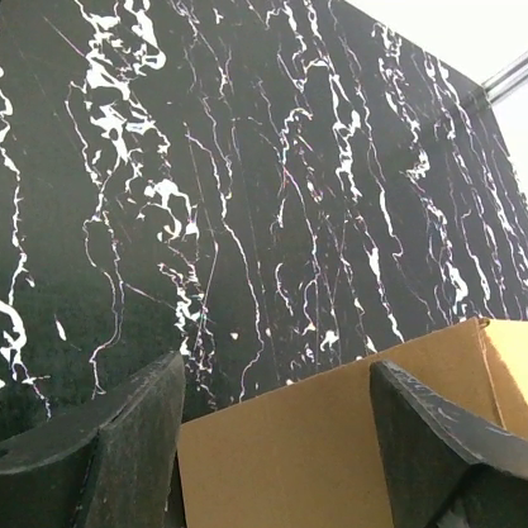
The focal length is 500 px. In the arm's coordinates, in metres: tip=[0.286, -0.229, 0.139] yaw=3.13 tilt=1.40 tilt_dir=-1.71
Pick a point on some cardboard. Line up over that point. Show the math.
Cardboard: pixel (281, 474)
Going straight down, the gripper lands at: (118, 445)
Offset right in the image ≈ 0.035 m
Offset up in the image ≈ -0.020 m
Image right, in the arm's axes = (cos(yaw), sin(yaw)) = (cos(3.13), sin(3.13)) = (-1.000, 0.012)
Image up, in the arm's axes = (-sin(yaw), cos(yaw)) = (-0.012, -1.000)
Move = offset right · image right + offset up · image up = 0.035 · (-1.000, 0.012) + (-0.020) · (-0.012, -1.000) = (-0.035, 0.020) m
Target = tip + move = (0.286, -0.229) + (-0.035, 0.020) = (0.251, -0.209) m
Length of the move = √((-0.035)² + 0.020²) = 0.040 m
Lined up before moving (within 0.02 m)? 0.040 ≥ 0.02, so no
